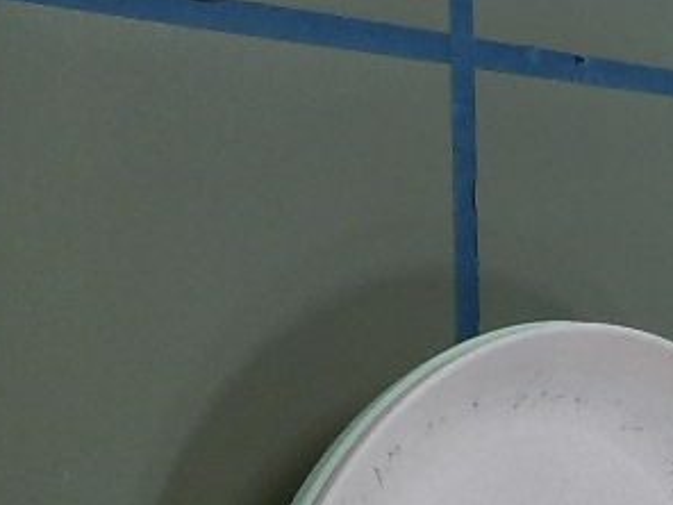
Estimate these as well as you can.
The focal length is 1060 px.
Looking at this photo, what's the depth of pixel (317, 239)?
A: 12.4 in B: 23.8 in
A

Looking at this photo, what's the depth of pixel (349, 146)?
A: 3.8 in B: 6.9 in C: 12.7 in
C

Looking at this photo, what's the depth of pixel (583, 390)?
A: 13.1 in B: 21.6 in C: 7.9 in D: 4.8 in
A

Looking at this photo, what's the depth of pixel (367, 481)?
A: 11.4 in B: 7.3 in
A

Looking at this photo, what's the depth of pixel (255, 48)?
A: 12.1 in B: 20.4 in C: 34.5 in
A

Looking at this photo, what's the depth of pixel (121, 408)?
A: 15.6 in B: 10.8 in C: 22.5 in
B

